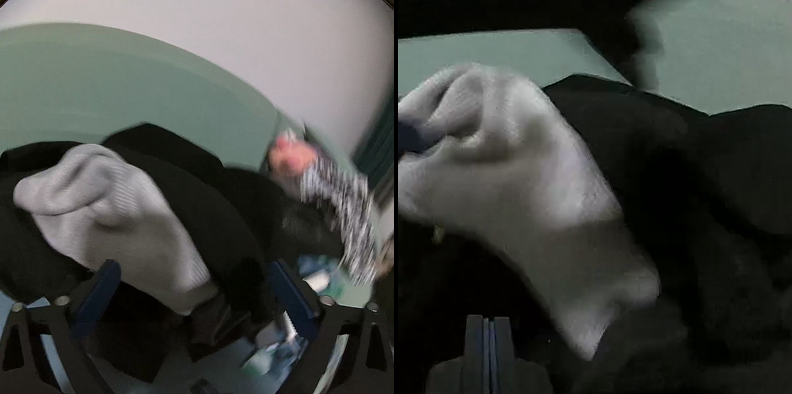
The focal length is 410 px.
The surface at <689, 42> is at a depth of 47cm.
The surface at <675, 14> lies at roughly 46cm from the camera.
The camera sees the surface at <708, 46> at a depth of 48cm.
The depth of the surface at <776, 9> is 49cm.
